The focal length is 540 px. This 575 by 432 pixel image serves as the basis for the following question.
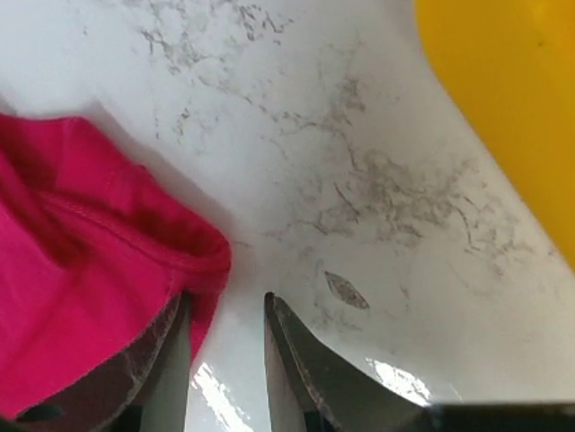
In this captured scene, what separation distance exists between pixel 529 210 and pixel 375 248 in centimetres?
3.6

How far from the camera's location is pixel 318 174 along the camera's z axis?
0.140m

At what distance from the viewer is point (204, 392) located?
16.9 centimetres

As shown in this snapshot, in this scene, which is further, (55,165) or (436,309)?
(55,165)

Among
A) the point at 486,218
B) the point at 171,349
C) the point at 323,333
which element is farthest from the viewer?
the point at 323,333

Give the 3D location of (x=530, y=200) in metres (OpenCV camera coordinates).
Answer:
(0.054, -0.003, 0.126)

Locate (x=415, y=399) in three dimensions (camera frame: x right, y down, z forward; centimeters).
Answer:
(3.4, 5.0, 14.6)

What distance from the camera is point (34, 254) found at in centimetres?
16.0

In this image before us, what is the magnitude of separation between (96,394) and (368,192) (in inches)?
3.28

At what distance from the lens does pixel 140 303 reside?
0.526 feet

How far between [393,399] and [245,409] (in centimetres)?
9.5

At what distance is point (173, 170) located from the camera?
0.154 m

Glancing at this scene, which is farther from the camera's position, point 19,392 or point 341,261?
point 19,392

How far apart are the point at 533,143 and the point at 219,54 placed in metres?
0.078

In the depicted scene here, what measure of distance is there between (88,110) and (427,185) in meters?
0.100

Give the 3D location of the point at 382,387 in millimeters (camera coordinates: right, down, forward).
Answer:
(15, 28, 87)

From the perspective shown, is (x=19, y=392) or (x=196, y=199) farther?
(x=19, y=392)

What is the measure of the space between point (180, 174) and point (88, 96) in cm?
3.8

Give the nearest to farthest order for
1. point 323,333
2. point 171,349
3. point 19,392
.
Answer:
point 171,349 < point 323,333 < point 19,392

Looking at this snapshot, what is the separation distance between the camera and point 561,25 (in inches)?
4.49

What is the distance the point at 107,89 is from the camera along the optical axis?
0.506 feet

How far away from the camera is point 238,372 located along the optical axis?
16.3cm

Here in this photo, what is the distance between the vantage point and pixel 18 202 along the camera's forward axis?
0.162 metres
